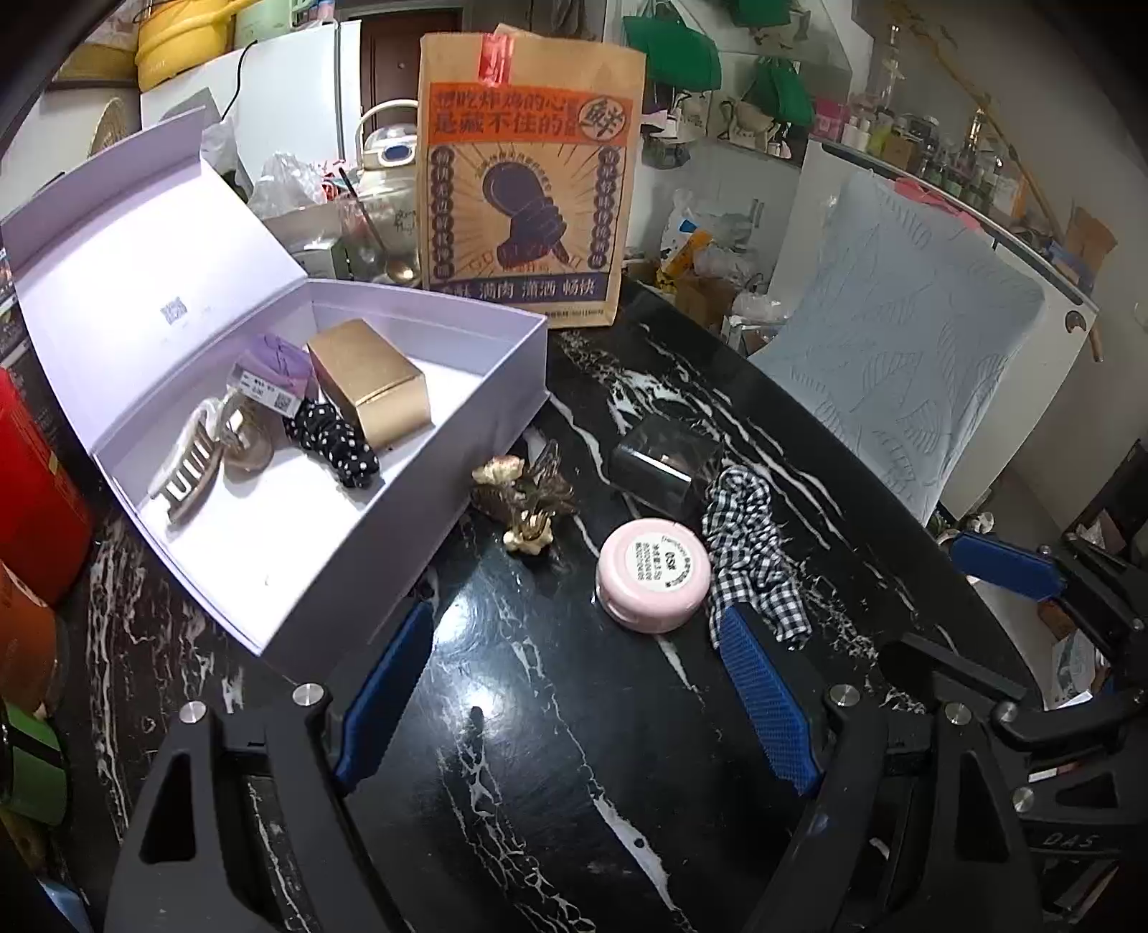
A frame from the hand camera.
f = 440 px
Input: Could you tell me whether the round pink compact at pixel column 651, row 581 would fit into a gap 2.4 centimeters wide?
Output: No
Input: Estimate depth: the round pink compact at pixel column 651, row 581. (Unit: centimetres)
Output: 17.5 centimeters
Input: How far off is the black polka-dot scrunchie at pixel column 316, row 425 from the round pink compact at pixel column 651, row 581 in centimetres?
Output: 19.3 centimeters
